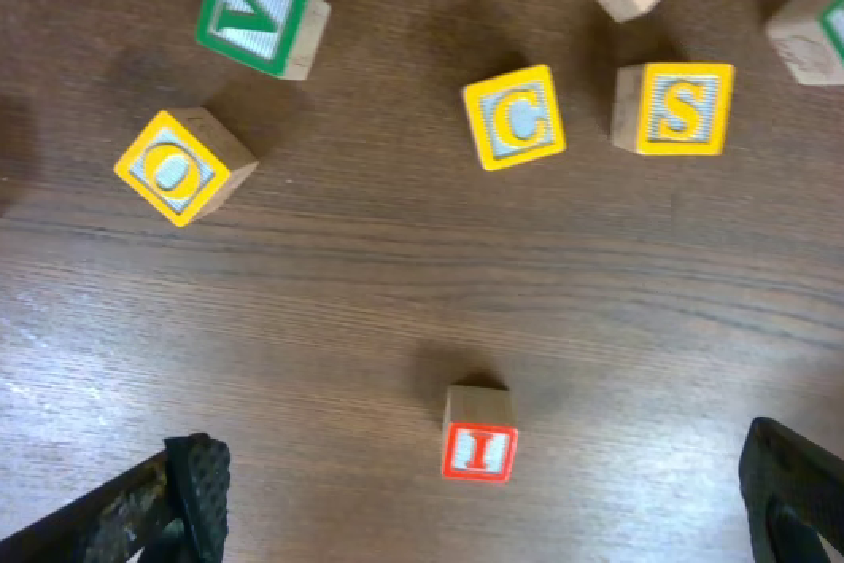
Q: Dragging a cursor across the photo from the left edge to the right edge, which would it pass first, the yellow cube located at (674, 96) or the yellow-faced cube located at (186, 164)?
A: the yellow-faced cube
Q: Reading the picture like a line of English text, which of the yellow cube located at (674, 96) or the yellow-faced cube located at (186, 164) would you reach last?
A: the yellow cube
